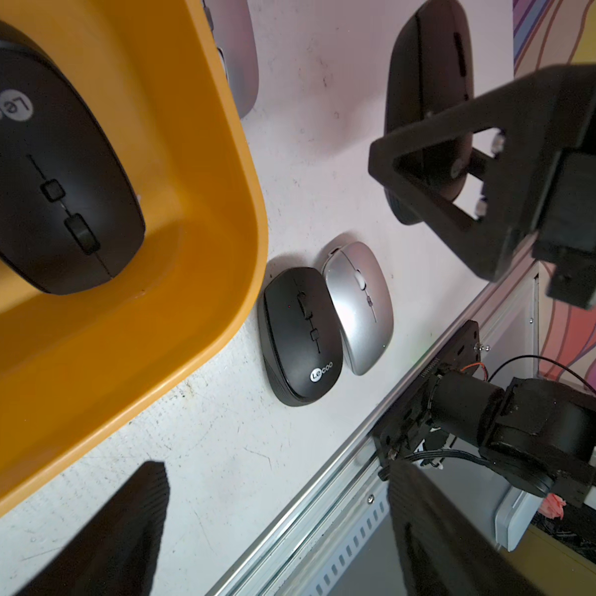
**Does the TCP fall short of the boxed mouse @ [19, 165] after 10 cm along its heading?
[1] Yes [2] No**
[2] No

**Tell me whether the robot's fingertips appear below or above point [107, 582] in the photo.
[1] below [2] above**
[2] above

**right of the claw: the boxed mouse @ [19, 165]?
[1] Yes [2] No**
[2] No

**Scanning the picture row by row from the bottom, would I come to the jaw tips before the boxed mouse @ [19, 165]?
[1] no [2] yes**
[2] yes

